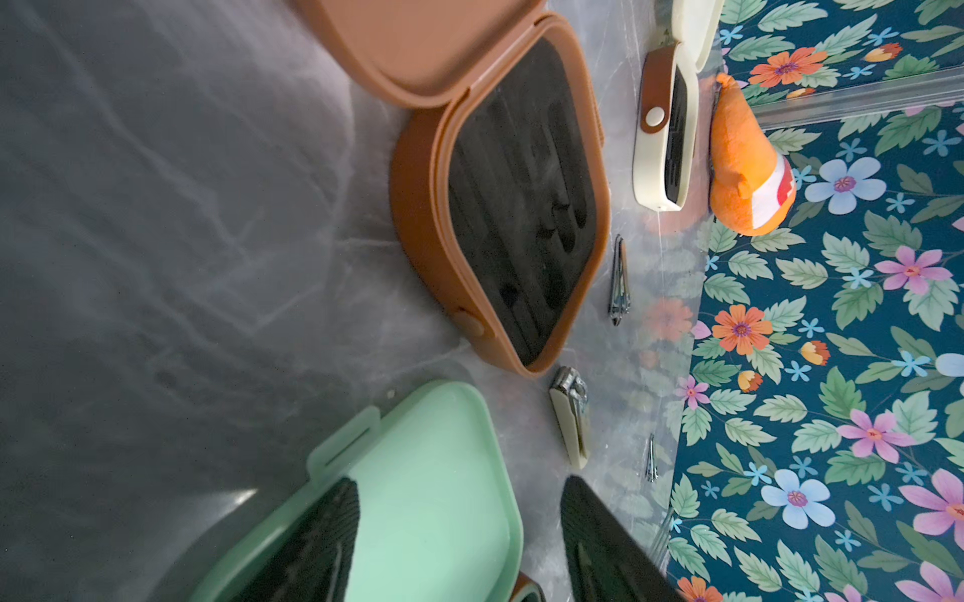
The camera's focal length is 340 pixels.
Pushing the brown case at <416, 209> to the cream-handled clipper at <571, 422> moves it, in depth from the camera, farther
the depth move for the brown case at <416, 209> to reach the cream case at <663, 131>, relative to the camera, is farther
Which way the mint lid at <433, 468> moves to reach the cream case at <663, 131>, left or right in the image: right.
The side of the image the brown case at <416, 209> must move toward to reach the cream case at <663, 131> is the right.
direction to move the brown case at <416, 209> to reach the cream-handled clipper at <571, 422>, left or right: right
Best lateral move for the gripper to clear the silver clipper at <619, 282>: left.
